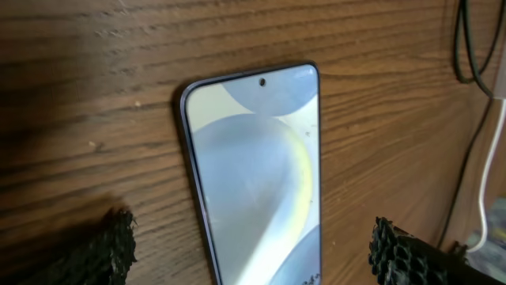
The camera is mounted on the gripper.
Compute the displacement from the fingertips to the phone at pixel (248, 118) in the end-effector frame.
Left: 1 mm; up: 33 mm; forward: 33 mm.
